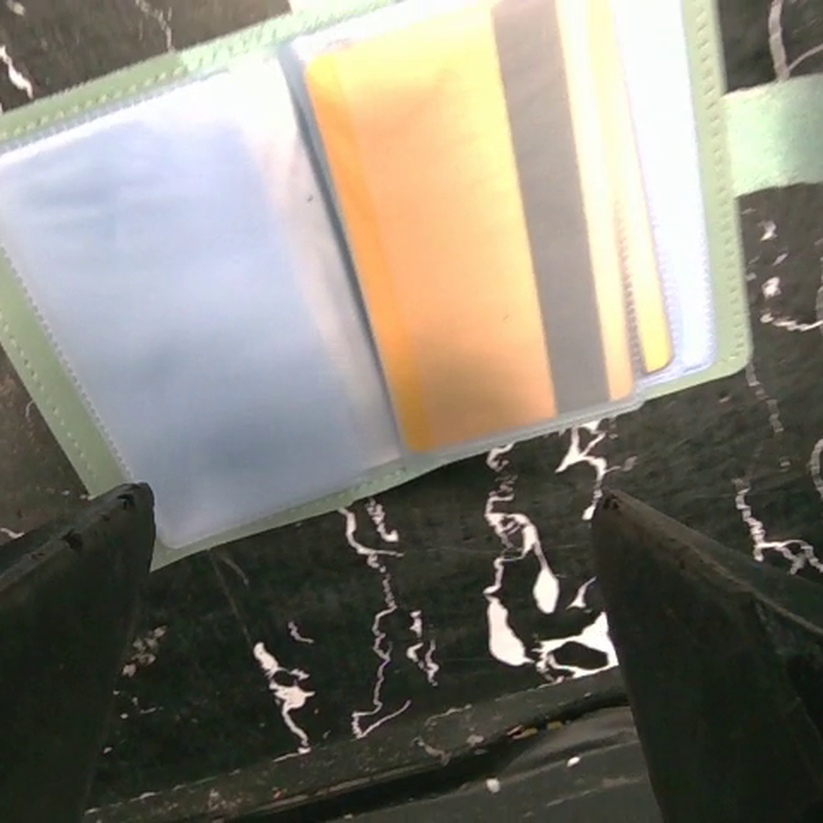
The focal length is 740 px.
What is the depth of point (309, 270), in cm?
15.4
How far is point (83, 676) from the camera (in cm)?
11.7
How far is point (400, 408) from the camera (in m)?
0.167
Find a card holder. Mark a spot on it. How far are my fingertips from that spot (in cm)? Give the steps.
Where the fingertips would meet: pixel (369, 507), depth ~ 14.9 cm
Card holder: pixel (326, 275), depth ~ 15.5 cm
Ahead = object depth - fingertip depth = 15.5 - 14.9 = 0.6 cm
Right of the fingertips ~ -0.9 cm
Down from the fingertips ~ -4.8 cm
Straight-line distance = sqrt(ahead**2 + right**2 + down**2) = sqrt(0.6**2 + (-0.9)**2 + (-4.8)**2) = 4.9 cm
